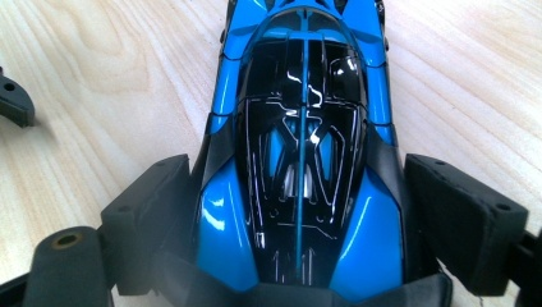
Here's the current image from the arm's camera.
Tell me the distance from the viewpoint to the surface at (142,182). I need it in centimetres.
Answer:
Roughly 7.3 centimetres.
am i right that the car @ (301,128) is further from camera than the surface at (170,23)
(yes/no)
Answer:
no
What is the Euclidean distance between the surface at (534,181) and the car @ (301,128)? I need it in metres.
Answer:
Around 0.098 metres, point to point.
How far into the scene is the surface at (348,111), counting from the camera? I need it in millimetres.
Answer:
It's about 85 millimetres away.
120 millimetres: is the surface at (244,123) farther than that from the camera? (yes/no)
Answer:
no
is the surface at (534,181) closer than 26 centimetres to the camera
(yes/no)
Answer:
yes
